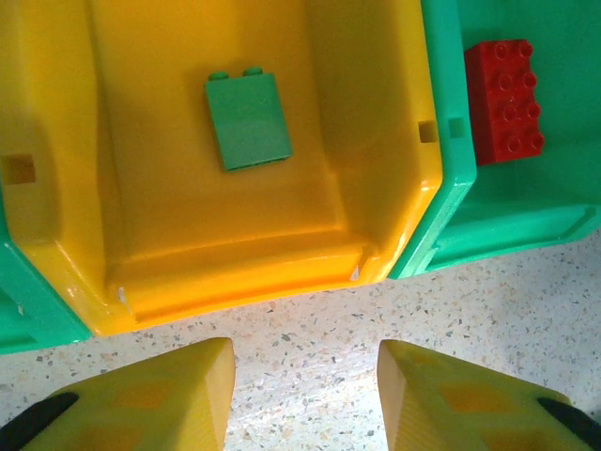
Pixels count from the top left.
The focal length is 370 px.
Prompt: Would you need to add to the red brick @ (x=503, y=101)'s x-coordinate to reach the centre's x?
Response: no

Prompt: If this photo were rotated 180 degrees, would the red brick @ (x=503, y=101) end up right of centre?
Response: no

